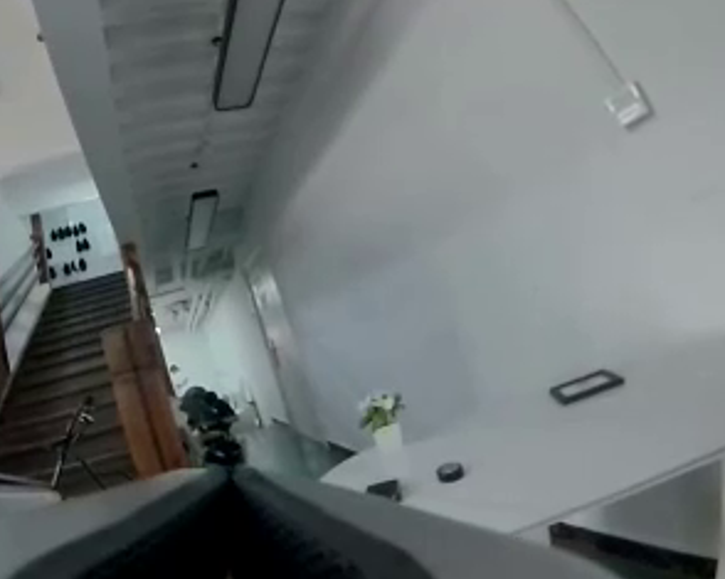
What's the camera depth reading for the spot at x=279, y=173?
[1] 5.66 metres [2] 2.78 metres
2

Who is nearer to the camera, the spot at x=511, y=173 or the spot at x=45, y=203?
[1] the spot at x=511, y=173 [2] the spot at x=45, y=203
1

Please report the distance between the lens and the spot at x=437, y=380.
[1] 1.90 metres [2] 0.97 metres
1

Going by depth from the camera, is the spot at x=183, y=282 the nearer one relative to the spot at x=482, y=365?
[1] No [2] Yes
1

Quick one: depth of the spot at x=262, y=267?
[1] 3.68 metres [2] 5.57 metres [3] 8.45 metres [4] 2.43 metres
1

